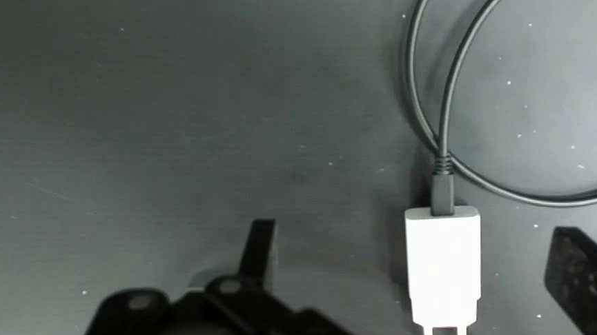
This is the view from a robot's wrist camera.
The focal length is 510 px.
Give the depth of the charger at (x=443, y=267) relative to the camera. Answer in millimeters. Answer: Approximately 270 millimeters.
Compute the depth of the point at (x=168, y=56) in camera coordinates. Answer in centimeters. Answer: Approximately 29.0 centimeters.
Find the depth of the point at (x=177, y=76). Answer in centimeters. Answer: Approximately 29.2 centimeters.
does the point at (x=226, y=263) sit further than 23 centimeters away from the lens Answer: Yes.
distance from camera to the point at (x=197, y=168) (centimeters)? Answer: Approximately 30.3 centimeters.
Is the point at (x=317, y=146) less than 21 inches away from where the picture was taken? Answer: Yes.
